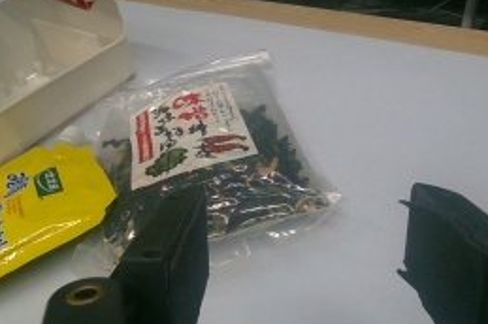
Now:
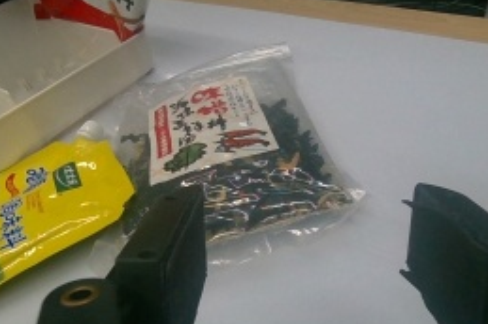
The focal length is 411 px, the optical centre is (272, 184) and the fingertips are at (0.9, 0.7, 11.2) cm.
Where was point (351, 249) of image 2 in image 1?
[328, 251]
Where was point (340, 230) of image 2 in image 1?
[316, 232]
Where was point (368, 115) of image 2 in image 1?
[344, 121]
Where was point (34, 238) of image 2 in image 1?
[16, 242]
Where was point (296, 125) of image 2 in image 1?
[275, 130]
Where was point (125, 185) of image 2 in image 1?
[106, 189]
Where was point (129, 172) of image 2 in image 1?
[110, 177]
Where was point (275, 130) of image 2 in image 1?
[255, 135]
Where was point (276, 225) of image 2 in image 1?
[254, 228]
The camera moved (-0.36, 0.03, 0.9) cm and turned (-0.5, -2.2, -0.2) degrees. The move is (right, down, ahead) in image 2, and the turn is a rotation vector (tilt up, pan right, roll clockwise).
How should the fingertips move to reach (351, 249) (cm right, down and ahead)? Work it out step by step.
Match in image 1: (328, 251)
Lens distortion: small
With the camera's turn undone = (328, 251) rotated by (0.5, 2.2, 0.2) degrees = (344, 248)
Shift in x = 344 - 351 = -7 px, too small to triangulate
Depth: about 27.2 cm
Right of the camera = (x - centre x) * depth / focal length = (351 - 272) * 27.2 / 411 = 5.2 cm
Down from the camera = (y - centre y) * depth / focal length = (249 - 184) * 27.2 / 411 = 4.3 cm
From the fingertips = (right, down, depth) - fingertips = (5.2, 4.3, 27.2) - (0.9, 0.7, 11.2) = (4.3, 3.6, 16.0) cm
Between the fingers? no
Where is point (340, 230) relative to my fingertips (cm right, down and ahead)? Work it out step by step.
Match in image 1: (316, 232)
Lens distortion: small
With the camera's turn undone = (316, 232) rotated by (0.5, 2.2, 0.2) degrees = (332, 229)
Shift in x = 332 - 340 = -8 px, too small to triangulate
Depth: about 28.3 cm
Right of the camera = (x - centre x) * depth / focal length = (340 - 272) * 28.3 / 411 = 4.7 cm
Down from the camera = (y - centre y) * depth / focal length = (230 - 184) * 28.3 / 411 = 3.2 cm
From the fingertips = (right, down, depth) - fingertips = (4.7, 3.2, 28.3) - (0.9, 0.7, 11.2) = (3.8, 2.5, 17.1) cm
Between the fingers? no
